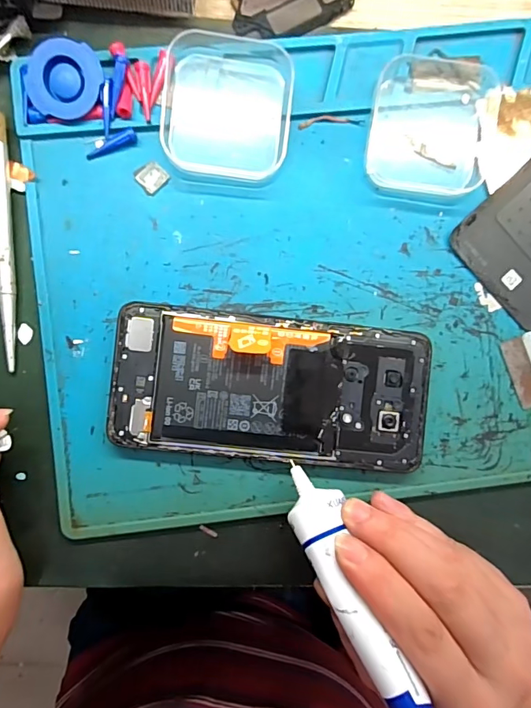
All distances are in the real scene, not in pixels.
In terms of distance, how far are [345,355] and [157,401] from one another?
9.9 cm

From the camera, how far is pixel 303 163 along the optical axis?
0.253m

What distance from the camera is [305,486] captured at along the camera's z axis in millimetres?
225

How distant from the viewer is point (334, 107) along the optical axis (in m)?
0.254

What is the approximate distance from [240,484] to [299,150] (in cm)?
18.0

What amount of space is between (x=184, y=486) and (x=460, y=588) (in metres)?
0.135

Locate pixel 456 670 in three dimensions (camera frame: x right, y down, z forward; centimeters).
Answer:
(7.6, 12.6, 17.6)

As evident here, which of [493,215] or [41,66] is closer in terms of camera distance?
[41,66]

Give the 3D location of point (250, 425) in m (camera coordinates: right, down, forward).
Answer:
(-0.008, 0.037, 0.232)

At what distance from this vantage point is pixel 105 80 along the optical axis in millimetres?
236

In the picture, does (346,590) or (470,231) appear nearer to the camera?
(346,590)

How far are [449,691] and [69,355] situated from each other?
0.750 ft

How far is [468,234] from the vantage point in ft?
0.835

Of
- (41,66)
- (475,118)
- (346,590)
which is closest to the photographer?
(346,590)

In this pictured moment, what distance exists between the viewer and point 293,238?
25.0 centimetres

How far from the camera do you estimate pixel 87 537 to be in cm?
22.7

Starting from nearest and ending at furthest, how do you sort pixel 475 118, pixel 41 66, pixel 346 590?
pixel 346 590
pixel 41 66
pixel 475 118

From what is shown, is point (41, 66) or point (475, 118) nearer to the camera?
point (41, 66)

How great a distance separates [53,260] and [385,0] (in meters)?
0.231

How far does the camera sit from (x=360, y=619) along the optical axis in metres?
0.183

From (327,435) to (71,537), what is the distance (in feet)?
0.462

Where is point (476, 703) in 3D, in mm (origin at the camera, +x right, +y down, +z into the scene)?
(84, 139, 176)

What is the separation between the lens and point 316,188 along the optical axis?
9.92 inches
